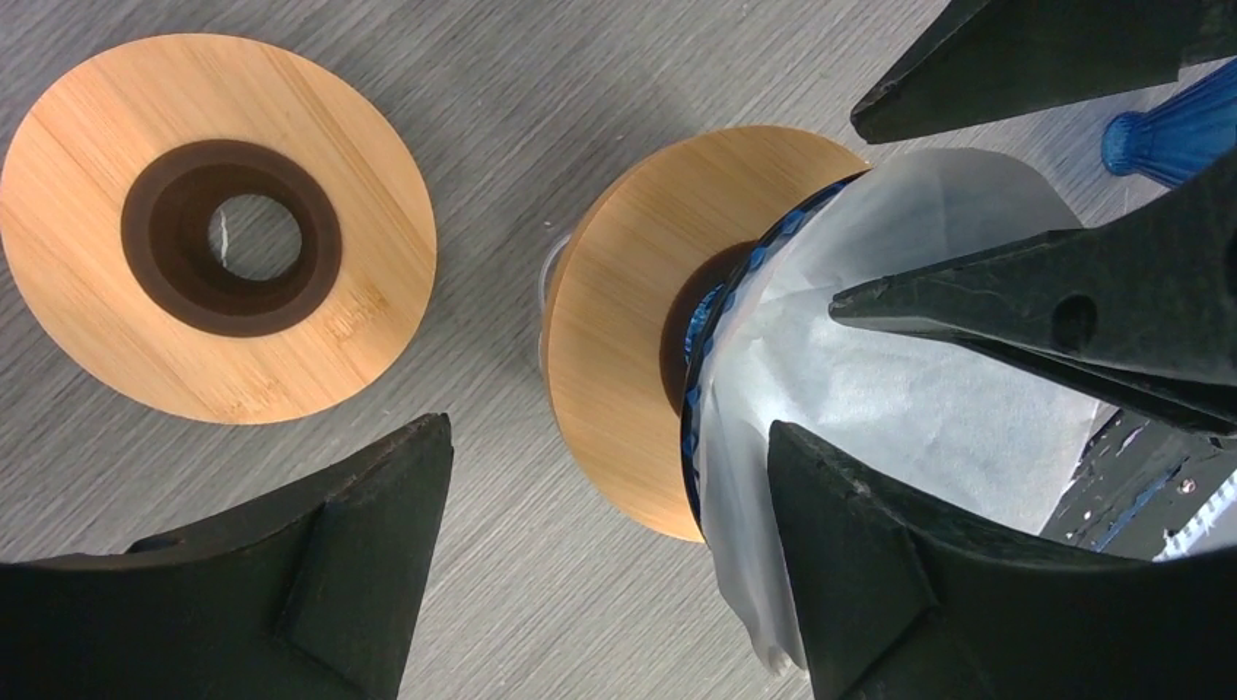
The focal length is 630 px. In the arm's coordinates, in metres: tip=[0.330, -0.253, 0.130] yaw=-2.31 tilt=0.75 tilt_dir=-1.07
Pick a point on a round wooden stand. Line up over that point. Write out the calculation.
Round wooden stand: pixel (662, 236)
Spot straight below the gripper: (589, 410)
Error right in the picture: about 0.020 m
Error up in the picture: about 0.045 m
Picture right, in the arm's axes = (cos(yaw), sin(yaw)) = (cos(-2.31), sin(-2.31)) = (-0.674, -0.739)
Picture up, in the arm's axes = (-sin(yaw), cos(yaw)) = (0.739, -0.674)
Move = error right * picture right + error up * picture up = 0.020 * (-0.674, -0.739) + 0.045 * (0.739, -0.674) = (0.020, -0.045) m
Target = tip + move = (0.330, -0.253) + (0.020, -0.045) = (0.350, -0.298) m
Distance to move = sqrt(0.020^2 + (-0.045)^2) = 0.049 m
Already lined up (within 0.02 m)? 0.049 >= 0.02, so no
